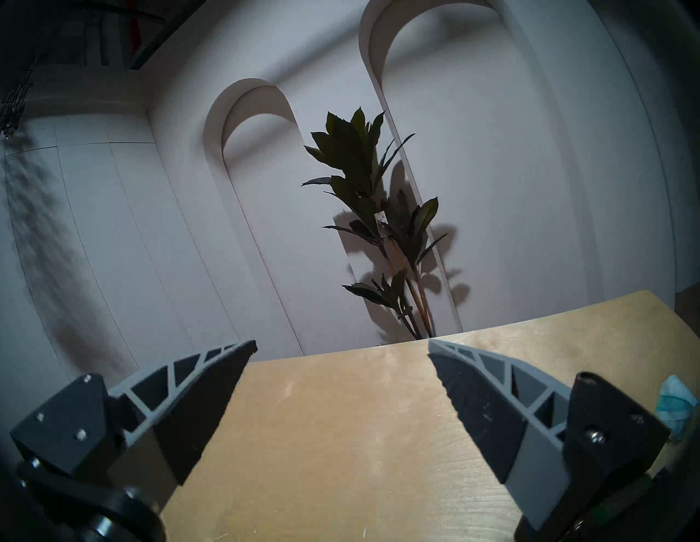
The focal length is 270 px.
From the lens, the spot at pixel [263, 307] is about 203.2 cm away.
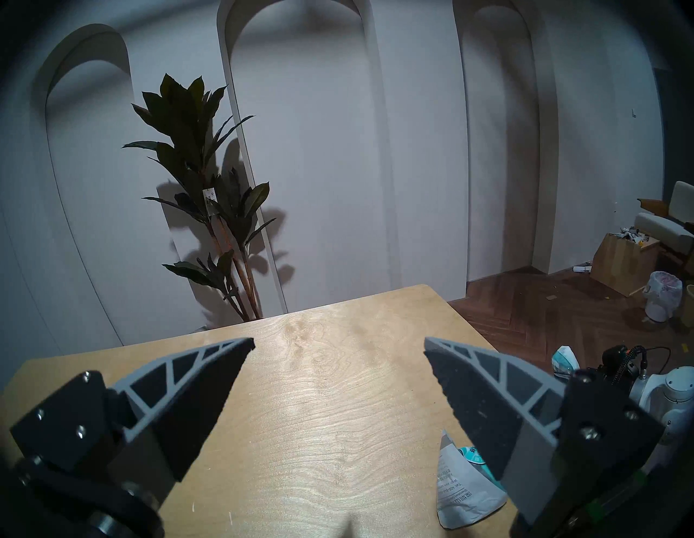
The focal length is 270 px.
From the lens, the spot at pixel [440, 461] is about 22.1 cm away.
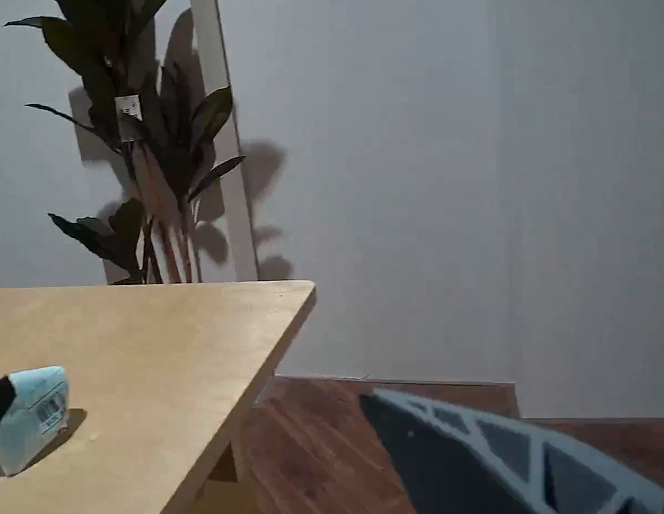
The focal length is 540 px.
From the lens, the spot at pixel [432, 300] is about 176.1 cm away.
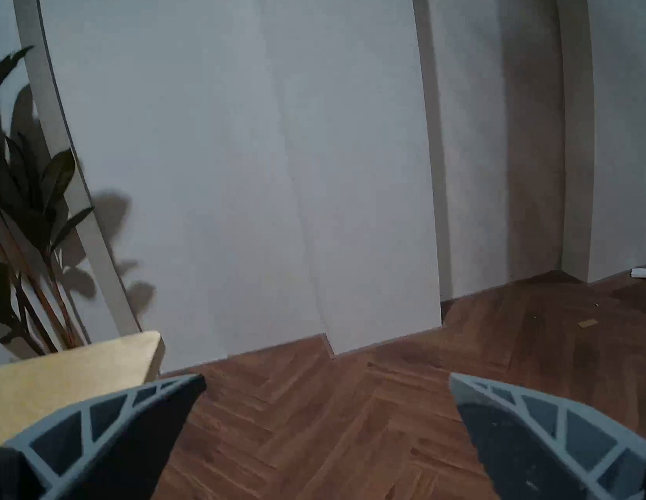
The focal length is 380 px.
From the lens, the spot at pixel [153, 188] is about 144.3 cm away.
